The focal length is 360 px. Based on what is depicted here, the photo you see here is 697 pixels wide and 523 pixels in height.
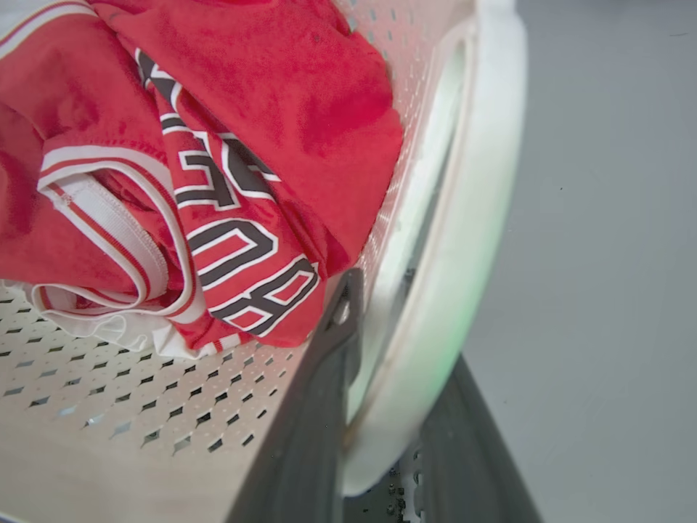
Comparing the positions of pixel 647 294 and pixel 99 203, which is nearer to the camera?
pixel 99 203

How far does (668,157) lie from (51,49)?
447 mm

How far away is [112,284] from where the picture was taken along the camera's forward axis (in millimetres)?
208

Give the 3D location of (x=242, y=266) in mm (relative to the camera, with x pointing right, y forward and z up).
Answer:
(-54, 189, -2)

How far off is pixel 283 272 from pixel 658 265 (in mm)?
324

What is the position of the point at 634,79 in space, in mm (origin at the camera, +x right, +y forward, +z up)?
(254, 293, 162)

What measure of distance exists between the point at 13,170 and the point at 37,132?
2.4cm

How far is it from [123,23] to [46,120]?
67 millimetres

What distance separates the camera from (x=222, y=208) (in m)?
0.189

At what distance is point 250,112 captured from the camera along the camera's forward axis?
0.579 feet

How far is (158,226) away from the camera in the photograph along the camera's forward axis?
0.206m

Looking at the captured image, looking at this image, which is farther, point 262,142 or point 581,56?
point 581,56

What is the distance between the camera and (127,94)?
0.194 metres

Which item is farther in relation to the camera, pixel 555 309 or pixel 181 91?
pixel 555 309

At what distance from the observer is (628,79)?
0.965ft

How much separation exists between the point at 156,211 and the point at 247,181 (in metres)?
0.060

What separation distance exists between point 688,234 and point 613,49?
0.179 m

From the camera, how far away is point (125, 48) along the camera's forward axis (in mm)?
195

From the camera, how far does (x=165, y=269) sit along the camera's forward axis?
0.700 ft

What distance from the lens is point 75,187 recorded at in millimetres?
202

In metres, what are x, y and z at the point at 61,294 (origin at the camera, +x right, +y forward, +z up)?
(-0.162, 0.212, -0.019)
